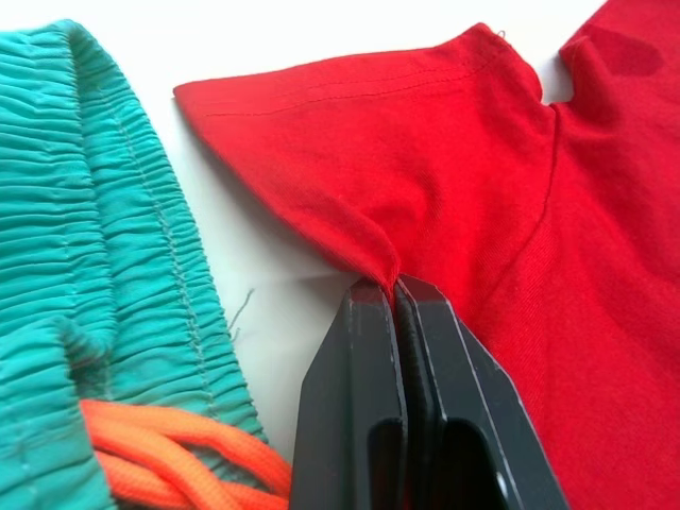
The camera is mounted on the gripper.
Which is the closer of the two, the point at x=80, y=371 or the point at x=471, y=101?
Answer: point at x=80, y=371
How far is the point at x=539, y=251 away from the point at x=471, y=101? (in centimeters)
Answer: 6.0
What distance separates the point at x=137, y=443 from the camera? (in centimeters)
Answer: 6.3
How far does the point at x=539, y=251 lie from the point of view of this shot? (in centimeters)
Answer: 10.6
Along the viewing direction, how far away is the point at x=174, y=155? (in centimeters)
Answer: 10.9
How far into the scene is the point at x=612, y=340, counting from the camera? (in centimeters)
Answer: 9.7
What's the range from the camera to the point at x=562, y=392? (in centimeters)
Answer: 8.7
